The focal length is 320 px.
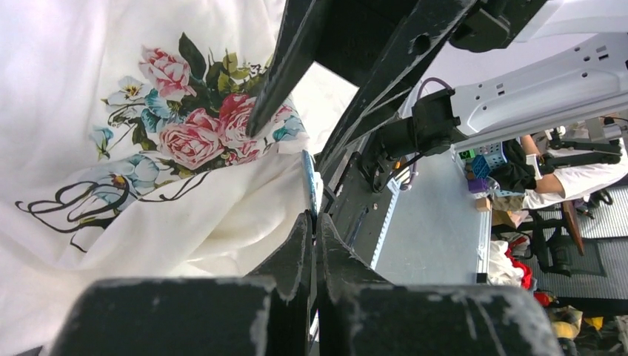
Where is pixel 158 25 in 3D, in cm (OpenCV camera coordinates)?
(-15.9, -15.3, 31.5)

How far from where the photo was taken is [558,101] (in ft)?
1.297

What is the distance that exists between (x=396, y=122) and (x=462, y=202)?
0.411 metres

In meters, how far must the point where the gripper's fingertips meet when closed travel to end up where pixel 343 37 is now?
0.108

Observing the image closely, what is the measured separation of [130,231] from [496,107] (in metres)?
0.447

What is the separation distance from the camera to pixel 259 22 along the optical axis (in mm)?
418

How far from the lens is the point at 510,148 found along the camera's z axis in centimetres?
98.5

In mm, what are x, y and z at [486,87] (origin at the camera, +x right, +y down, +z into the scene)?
(231, -126, 439)

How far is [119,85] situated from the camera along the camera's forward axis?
0.902 ft

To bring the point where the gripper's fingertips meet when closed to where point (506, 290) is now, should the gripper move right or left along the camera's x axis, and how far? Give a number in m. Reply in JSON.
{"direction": "right", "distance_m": 0.021}

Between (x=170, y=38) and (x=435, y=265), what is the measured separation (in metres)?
0.597

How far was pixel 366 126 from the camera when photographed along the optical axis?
195 millimetres

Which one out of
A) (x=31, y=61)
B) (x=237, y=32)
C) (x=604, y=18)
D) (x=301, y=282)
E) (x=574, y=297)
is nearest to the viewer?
(x=301, y=282)

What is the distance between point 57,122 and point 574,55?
0.525m

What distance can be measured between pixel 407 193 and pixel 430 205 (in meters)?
0.099

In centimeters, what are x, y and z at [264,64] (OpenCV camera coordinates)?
(-6.9, -14.6, 40.7)

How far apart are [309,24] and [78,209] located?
8.35 inches

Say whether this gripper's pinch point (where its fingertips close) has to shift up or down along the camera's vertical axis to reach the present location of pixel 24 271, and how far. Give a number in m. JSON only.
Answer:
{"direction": "down", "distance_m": 0.041}

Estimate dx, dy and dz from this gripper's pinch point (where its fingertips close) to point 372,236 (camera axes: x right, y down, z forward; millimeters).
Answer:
(87, 72, 355)

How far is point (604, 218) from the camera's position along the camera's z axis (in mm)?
3450

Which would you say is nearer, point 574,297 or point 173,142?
point 173,142

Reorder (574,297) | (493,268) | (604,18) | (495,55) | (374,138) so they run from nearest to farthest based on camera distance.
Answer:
(604,18) < (374,138) < (495,55) < (493,268) < (574,297)

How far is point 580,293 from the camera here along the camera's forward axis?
11.141 ft

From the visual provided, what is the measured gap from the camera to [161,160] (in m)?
0.286

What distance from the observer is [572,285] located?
343.9 centimetres

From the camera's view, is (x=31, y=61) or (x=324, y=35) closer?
(x=324, y=35)

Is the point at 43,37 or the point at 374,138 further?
the point at 374,138
